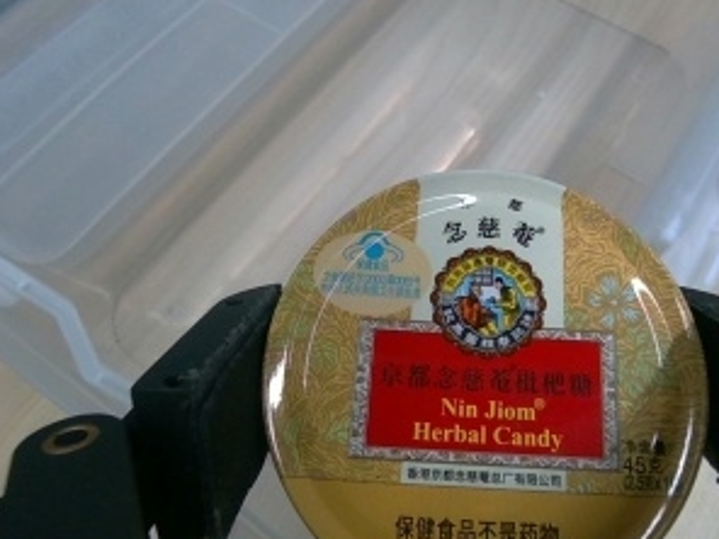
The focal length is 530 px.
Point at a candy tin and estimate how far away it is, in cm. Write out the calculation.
Pixel: (487, 370)
Opposite edges: (265, 370), (703, 375)
Span in pixels = √((703 - 265)² + (375 - 370)²) = 438 px
Real span ≈ 6.5 cm
Depth = focal length · real span / span in pixels = 530 · 6.5 / 438 = 7.9 cm
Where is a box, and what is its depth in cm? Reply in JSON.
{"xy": [156, 132], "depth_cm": 28.1}
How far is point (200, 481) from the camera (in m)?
0.066
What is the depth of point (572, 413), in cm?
7.6
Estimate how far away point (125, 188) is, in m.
0.268
